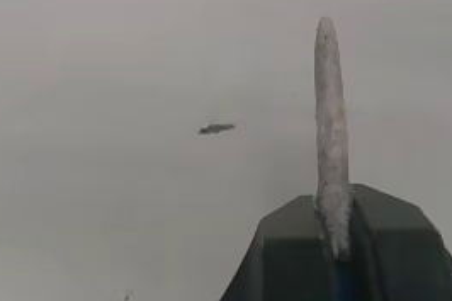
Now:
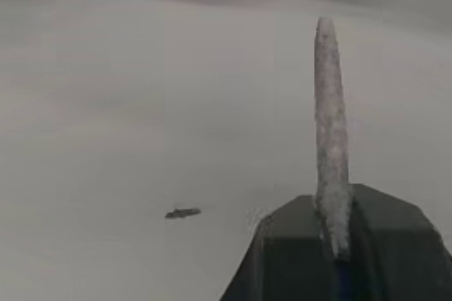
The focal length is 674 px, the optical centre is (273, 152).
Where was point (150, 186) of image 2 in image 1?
[179, 104]
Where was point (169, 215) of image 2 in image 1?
[202, 130]
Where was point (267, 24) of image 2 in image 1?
out of view
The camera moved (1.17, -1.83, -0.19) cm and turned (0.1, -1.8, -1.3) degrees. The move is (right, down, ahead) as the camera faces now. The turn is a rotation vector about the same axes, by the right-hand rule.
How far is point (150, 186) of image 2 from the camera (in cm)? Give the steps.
In image 1: (179, 104)
Lens distortion: small
Corrected for the turn = (179, 104) rotated by (-0.1, 1.8, 1.3) degrees = (202, 103)
Parallax in y = 103 − 186 = -83 px
Pixels from centre = 103 − 152 = -49 px
Depth = (focal length × move down − pixels from centre × move ahead) / parallax = (674 × (-1.83) − (-49) × (-0.19)) / (-83) = (-1233.42 − 9.31) / (-83) = -1242.73 / (-83) = 15.0 cm
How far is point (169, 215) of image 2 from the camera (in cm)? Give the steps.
In image 1: (202, 130)
Lens distortion: small
Corrected for the turn = (202, 130) rotated by (-0.1, 1.8, 1.3) degrees = (224, 130)
Parallax in y = 130 − 215 = -85 px
Pixels from centre = 130 − 152 = -22 px
Depth = (focal length × move down − pixels from centre × move ahead) / parallax = (674 × (-1.83) − (-22) × (-0.19)) / (-85) = (-1233.42 − 4.18) / (-85) = -1237.6 / (-85) = 14.6 cm
